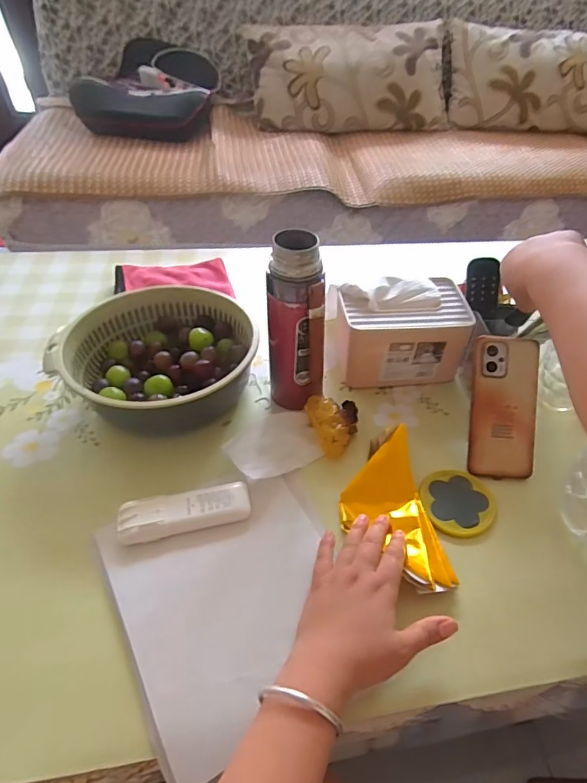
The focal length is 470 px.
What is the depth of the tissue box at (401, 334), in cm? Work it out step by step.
Opposite edges: (328, 325), (475, 325)
True size parallel to the image plane ≈ 19.8 cm
Size in pixels = 475 - 328 = 147 px
Distance = focal length × true size / size in pixels = 470 × 19.8 / 147 = 63.3 cm
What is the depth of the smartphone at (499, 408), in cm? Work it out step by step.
Opposite edges: (506, 337), (499, 479)
True size parallel to the image plane ≈ 16.7 cm
Size in pixels = √((506 - 499)² + (479 - 337)²) = 142 px
Distance = focal length × true size / size in pixels = 470 × 16.7 / 142 = 55.3 cm
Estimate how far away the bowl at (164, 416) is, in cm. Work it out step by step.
Opposite edges: (43, 354), (256, 354)
True size parallel to the image plane ≈ 27.0 cm
Size in pixels = 256 - 43 = 213 px
Distance = focal length × true size / size in pixels = 470 × 27.0 / 213 = 59.6 cm
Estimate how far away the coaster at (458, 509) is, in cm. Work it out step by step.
Opposite edges: (423, 504), (495, 504)
True size parallel to the image plane ≈ 8.0 cm
Size in pixels = 495 - 423 = 72 px
Distance = focal length × true size / size in pixels = 470 × 8.0 / 72 = 52.2 cm
